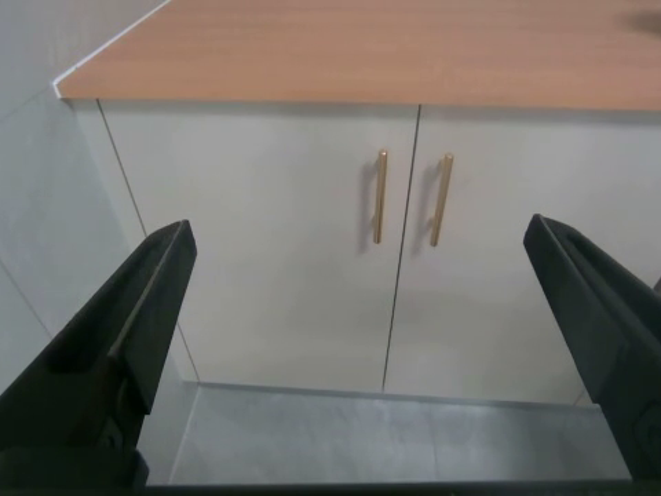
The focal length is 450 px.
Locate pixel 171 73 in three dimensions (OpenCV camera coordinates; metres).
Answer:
(-0.192, -0.210, 0.536)

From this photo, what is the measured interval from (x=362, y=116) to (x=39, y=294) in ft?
1.38

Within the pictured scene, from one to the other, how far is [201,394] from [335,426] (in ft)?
1.05

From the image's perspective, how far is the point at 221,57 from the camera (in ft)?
1.92

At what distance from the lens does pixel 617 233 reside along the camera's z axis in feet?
1.95

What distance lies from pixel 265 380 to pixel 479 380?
1.410 ft

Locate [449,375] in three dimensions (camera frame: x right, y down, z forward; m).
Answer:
(0.229, 0.246, 0.859)

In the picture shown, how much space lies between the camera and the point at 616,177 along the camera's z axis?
0.54m

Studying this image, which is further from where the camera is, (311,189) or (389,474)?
(389,474)

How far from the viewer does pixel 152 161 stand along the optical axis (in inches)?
22.79

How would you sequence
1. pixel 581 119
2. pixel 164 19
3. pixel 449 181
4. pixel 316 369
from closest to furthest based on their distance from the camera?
pixel 581 119, pixel 449 181, pixel 164 19, pixel 316 369

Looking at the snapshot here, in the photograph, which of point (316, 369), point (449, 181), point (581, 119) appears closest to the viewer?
point (581, 119)

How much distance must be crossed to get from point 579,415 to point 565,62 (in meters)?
0.77

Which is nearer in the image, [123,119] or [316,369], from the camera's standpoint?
[123,119]

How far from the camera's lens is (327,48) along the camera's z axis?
0.62 m

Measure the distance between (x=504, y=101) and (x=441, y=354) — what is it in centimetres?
48.7

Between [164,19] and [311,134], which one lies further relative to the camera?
[164,19]

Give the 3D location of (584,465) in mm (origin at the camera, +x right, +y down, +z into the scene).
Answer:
(521, 445, 903)

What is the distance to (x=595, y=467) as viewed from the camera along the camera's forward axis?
898 millimetres

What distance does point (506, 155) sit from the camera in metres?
0.53

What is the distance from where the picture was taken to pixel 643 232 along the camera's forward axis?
58.7 centimetres

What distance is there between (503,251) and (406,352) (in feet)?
0.93

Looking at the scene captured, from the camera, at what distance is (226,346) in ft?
2.78
